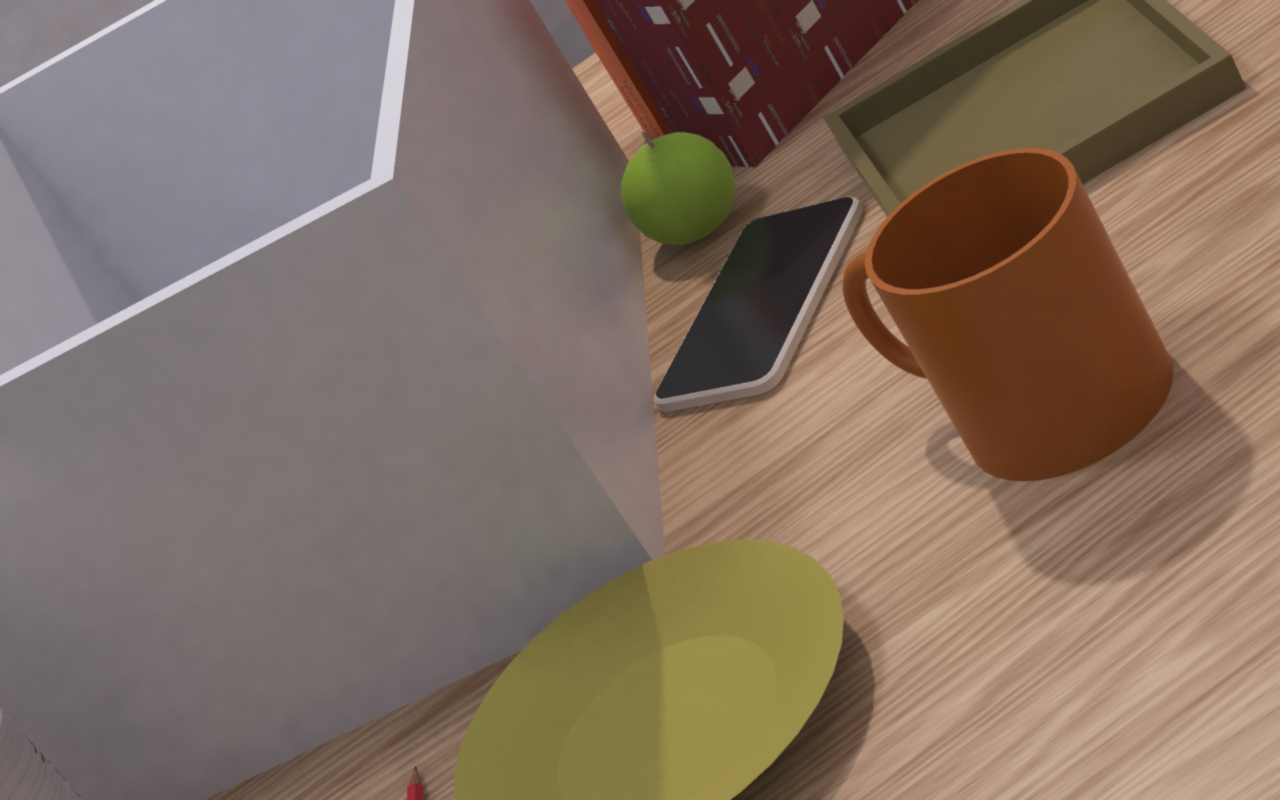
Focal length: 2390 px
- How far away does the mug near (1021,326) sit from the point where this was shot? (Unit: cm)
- 90.0 centimetres
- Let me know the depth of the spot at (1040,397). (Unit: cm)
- 91.7 centimetres
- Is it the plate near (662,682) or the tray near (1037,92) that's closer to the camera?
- the plate
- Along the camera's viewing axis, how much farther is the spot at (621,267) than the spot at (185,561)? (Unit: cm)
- 20.9 centimetres
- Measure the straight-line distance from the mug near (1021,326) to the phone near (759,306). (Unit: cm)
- 26.4 centimetres
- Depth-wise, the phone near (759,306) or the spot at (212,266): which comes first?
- the spot at (212,266)
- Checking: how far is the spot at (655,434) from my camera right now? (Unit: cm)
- 112.2 centimetres
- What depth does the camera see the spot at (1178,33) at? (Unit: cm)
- 113.3 centimetres
